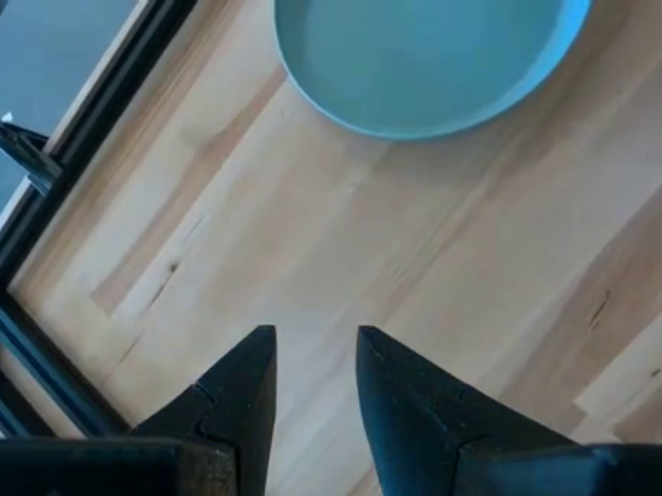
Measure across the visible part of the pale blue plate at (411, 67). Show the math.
Actual size ≈ 15.7 cm
Opposite edges: (288, 69), (552, 69)
Size in the image = 552 − 288 = 264 px
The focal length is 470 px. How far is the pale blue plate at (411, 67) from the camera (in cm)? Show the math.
Distance from the camera = focal length × actual size / size in the image = 470 × 15.7 / 264 = 28.0 cm
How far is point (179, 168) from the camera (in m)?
0.353
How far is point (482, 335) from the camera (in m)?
0.287
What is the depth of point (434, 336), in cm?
29.6
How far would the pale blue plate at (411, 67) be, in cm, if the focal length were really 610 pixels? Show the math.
Distance from the camera = focal length × actual size / size in the image = 610 × 15.7 / 264 = 36.3 cm
